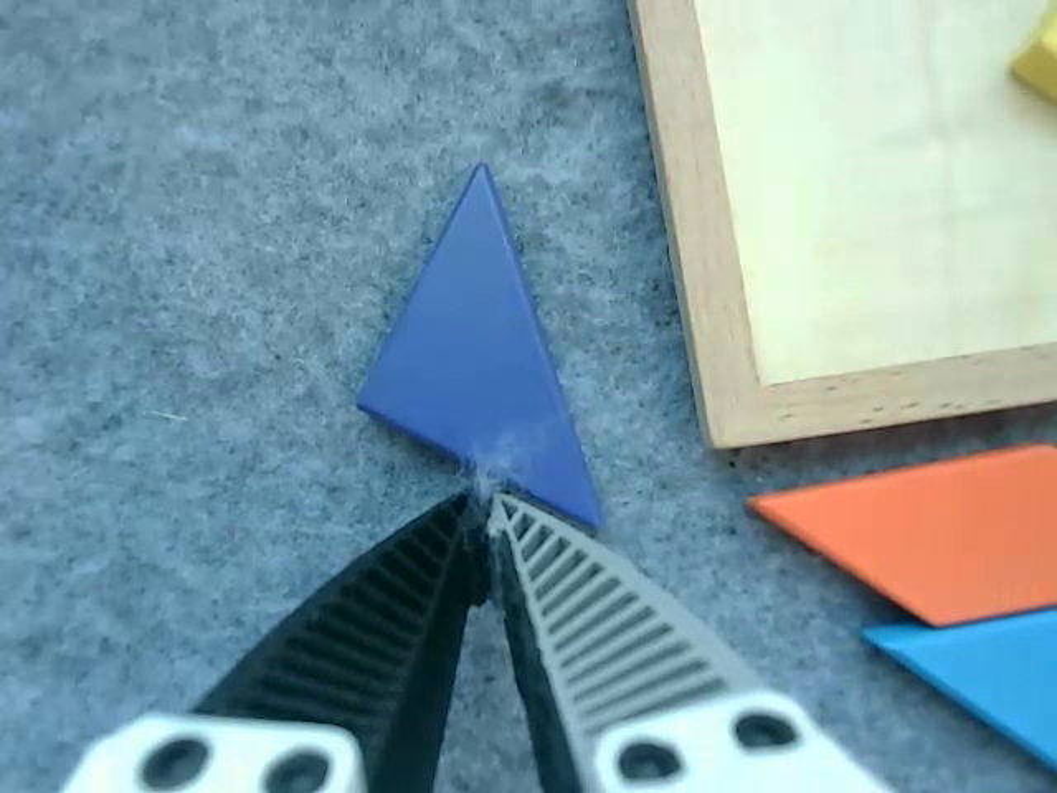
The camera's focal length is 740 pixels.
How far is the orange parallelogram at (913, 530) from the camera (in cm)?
10.9
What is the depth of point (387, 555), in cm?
10.5
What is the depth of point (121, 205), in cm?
13.7
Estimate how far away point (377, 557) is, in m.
0.104
